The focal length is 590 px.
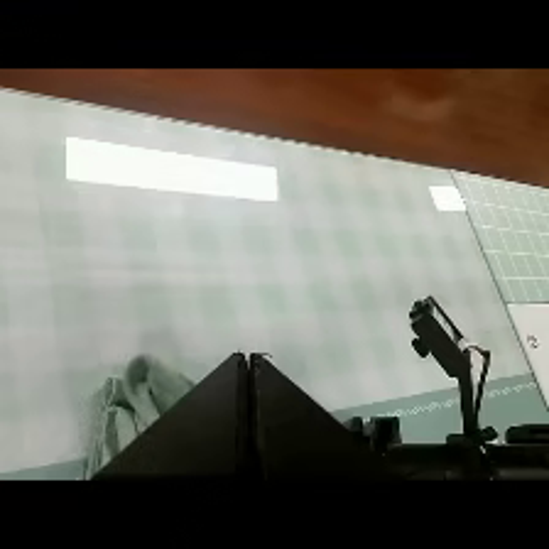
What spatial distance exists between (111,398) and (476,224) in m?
0.71

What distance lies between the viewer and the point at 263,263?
679 millimetres

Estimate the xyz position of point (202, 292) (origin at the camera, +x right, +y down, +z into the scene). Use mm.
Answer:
(-56, 9, 614)

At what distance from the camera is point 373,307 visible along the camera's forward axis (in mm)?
757

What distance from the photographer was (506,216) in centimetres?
105.8

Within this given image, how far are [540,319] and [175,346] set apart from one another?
2.246ft

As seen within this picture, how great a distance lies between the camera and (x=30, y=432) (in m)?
0.47

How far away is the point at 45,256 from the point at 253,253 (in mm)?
237

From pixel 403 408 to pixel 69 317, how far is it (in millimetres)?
411

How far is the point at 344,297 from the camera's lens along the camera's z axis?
73.2 centimetres

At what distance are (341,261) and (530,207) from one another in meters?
0.57

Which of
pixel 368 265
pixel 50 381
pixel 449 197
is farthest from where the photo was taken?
pixel 449 197

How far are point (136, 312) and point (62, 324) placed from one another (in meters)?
0.07

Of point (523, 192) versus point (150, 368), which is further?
point (523, 192)

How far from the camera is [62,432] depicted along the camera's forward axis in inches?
18.94

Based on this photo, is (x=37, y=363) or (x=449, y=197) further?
(x=449, y=197)

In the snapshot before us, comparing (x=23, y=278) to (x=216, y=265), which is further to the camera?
(x=216, y=265)

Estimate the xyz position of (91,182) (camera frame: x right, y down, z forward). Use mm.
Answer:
(-165, -102, 592)

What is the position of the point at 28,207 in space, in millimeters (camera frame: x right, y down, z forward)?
(-210, -71, 543)

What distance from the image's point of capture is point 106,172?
60.7 centimetres

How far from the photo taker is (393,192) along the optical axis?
34.84 inches

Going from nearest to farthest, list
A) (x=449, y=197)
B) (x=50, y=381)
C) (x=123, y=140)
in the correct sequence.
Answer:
(x=50, y=381), (x=123, y=140), (x=449, y=197)

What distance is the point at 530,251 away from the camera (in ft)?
3.46
